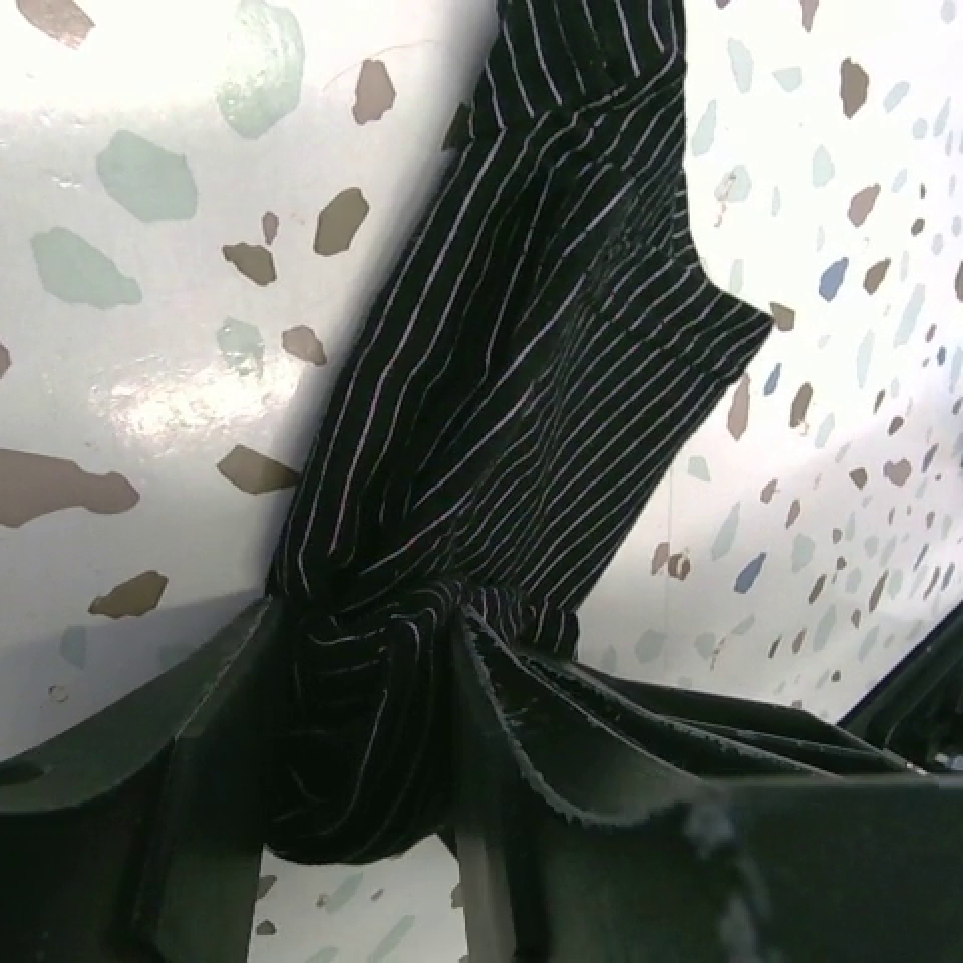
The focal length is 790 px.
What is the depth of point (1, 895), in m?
0.048
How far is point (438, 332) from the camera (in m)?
0.148
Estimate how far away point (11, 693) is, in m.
0.126
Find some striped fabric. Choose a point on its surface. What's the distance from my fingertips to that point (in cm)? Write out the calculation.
Where the fingertips would meet: pixel (362, 617), depth ~ 14.8 cm
Striped fabric: pixel (550, 340), depth ~ 15.2 cm
Ahead = object depth - fingertip depth = 15.2 - 14.8 = 0.4 cm
Right of the fingertips ~ 3.6 cm
Down from the fingertips ~ -5.3 cm
Total distance = sqrt(ahead**2 + right**2 + down**2) = sqrt(0.4**2 + 3.6**2 + (-5.3)**2) = 6.4 cm
